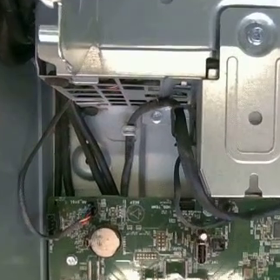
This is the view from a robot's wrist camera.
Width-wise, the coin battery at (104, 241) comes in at 2.1 cm.
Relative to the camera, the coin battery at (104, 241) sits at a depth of 23.6 cm.
